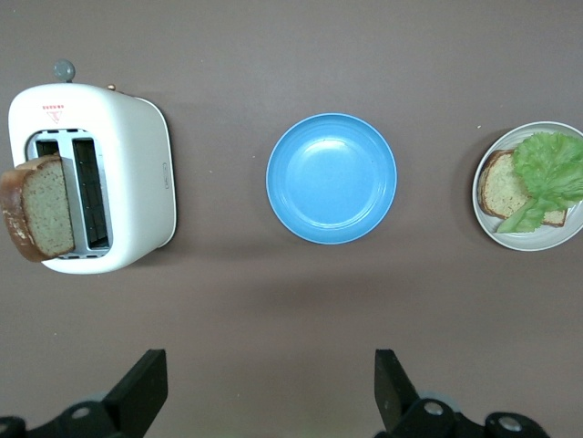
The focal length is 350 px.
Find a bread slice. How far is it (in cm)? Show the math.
Pixel: (33, 191)
Edges: (27, 161), (43, 260)
Apparent span = sqrt((43 - 27)^2 + (260 - 161)^2) = 100 px
Real span ≈ 10.3 cm
Distance = focal length * real span / apparent span = 350 * 10.3 / 100 = 36.1 cm
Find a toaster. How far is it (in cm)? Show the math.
Pixel: (107, 134)
Edges: (81, 84), (109, 270)
Apparent span = sqrt((109 - 81)^2 + (270 - 84)^2) = 188 px
Real span ≈ 21.5 cm
Distance = focal length * real span / apparent span = 350 * 21.5 / 188 = 40.0 cm
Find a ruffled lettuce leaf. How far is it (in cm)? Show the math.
Pixel: (547, 160)
Edges: (537, 228), (556, 132)
Apparent span = sqrt((556 - 537)^2 + (228 - 132)^2) = 98 px
Real span ≈ 14.7 cm
Distance = focal length * real span / apparent span = 350 * 14.7 / 98 = 52.5 cm
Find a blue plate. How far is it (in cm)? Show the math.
Pixel: (331, 168)
Edges: (285, 225), (377, 132)
Apparent span = sqrt((377 - 285)^2 + (225 - 132)^2) = 131 px
Real span ≈ 19.8 cm
Distance = focal length * real span / apparent span = 350 * 19.8 / 131 = 52.9 cm
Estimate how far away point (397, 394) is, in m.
0.114
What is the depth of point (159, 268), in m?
0.593
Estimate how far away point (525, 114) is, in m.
0.541
